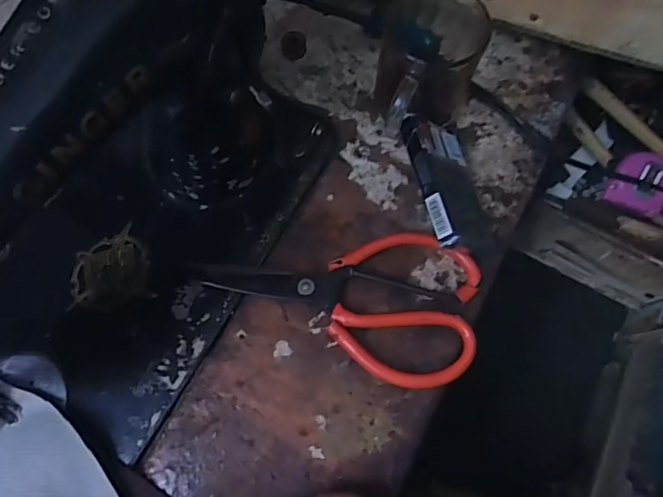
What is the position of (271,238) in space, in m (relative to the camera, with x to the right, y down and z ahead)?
(-0.045, -0.007, 0.369)

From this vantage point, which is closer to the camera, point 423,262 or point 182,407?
point 182,407

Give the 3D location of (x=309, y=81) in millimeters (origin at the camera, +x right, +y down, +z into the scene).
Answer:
(-19, -140, 417)

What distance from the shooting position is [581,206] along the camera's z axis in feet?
1.612

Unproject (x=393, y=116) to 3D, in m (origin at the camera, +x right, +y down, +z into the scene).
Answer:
(0.041, -0.087, 0.331)

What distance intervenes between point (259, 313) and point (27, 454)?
0.158 meters

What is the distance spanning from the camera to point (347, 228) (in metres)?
0.372

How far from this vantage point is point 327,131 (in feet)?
1.314

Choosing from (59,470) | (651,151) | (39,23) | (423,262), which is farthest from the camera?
(651,151)

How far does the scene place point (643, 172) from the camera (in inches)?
18.10

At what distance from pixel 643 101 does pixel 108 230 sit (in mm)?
555

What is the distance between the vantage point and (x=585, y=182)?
0.511m

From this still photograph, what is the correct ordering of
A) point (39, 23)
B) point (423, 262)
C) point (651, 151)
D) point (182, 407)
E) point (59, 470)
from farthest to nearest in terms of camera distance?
point (651, 151) → point (423, 262) → point (182, 407) → point (59, 470) → point (39, 23)

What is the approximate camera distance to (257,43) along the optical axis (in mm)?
294

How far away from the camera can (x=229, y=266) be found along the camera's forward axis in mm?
359

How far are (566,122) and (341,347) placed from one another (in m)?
0.336

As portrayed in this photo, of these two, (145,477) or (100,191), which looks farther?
(100,191)

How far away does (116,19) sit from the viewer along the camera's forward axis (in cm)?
21.8

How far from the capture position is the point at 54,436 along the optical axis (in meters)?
0.292

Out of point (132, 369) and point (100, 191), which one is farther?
point (100, 191)

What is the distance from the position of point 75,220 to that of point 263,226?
0.452 ft

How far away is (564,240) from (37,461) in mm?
448

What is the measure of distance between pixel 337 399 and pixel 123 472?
0.459 ft
